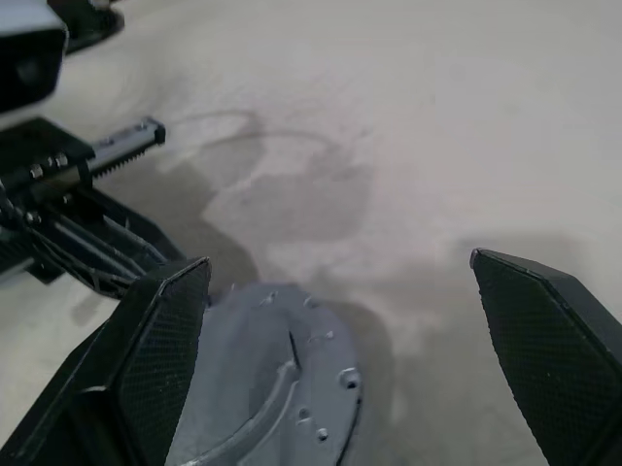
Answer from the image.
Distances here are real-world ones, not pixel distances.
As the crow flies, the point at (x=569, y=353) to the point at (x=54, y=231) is 14.8 cm.
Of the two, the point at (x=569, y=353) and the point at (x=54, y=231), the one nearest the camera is the point at (x=569, y=353).
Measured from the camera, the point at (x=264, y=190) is 22.4 cm away.
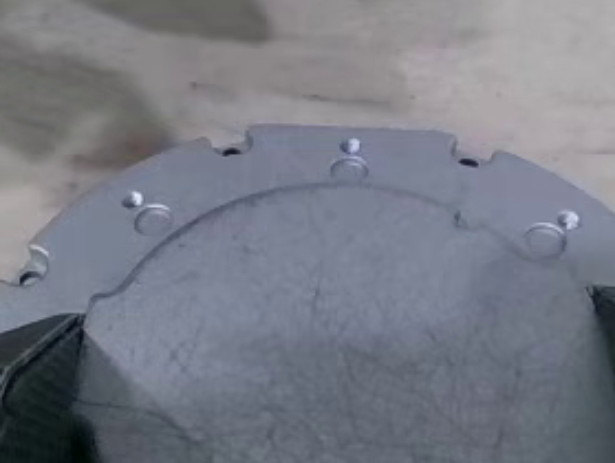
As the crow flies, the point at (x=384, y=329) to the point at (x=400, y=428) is 1.2 cm.
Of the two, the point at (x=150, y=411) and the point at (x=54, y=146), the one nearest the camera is the point at (x=150, y=411).
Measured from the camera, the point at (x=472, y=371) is 9.7 cm away.
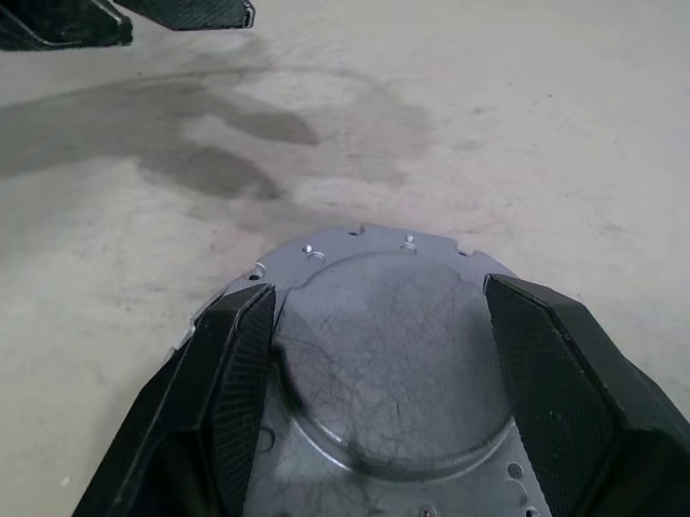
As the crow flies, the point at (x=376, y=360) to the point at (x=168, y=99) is 16.6 cm.
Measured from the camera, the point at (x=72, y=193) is 15.4 cm away.
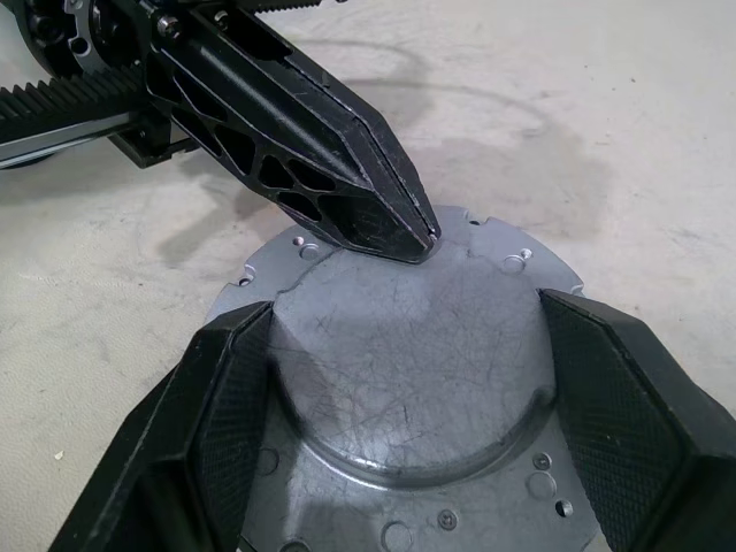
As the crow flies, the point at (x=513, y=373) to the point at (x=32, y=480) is 10.9 cm.
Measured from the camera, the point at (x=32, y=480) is 10.2 cm away.
